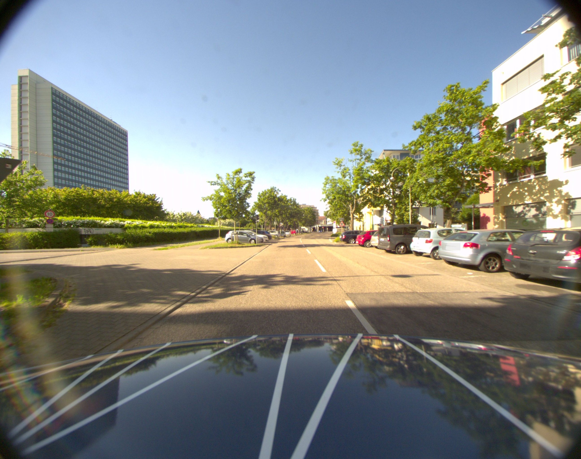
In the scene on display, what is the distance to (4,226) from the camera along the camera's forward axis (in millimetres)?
15953

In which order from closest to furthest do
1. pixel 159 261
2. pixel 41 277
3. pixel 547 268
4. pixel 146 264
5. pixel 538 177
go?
pixel 547 268, pixel 41 277, pixel 146 264, pixel 159 261, pixel 538 177

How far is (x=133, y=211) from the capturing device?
33.7m

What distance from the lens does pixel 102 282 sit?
20.2 ft

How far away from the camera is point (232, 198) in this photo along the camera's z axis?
17931 mm

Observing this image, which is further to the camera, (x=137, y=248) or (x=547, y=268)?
(x=137, y=248)

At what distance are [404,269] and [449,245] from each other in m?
2.03

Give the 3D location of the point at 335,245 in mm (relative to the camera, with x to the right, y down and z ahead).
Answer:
(5159, 1582, 23946)

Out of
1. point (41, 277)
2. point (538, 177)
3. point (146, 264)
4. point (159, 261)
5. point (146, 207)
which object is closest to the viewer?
point (41, 277)

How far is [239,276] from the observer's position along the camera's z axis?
7813 mm

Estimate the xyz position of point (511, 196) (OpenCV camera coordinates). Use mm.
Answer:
(17533, -2813, 16249)

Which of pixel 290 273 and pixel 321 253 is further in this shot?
pixel 321 253

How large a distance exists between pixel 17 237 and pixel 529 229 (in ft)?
125

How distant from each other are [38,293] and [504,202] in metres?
26.8

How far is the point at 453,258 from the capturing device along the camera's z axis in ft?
24.3

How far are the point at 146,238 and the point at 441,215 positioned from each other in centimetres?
5469

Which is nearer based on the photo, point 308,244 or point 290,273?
point 290,273

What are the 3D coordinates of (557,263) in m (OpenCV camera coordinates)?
(6.15, 0.74, 4.71)

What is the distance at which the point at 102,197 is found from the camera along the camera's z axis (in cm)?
2989

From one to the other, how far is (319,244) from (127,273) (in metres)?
19.6

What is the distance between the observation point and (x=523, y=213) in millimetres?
15512

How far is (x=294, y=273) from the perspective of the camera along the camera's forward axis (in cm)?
839

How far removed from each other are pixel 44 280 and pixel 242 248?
1258 centimetres
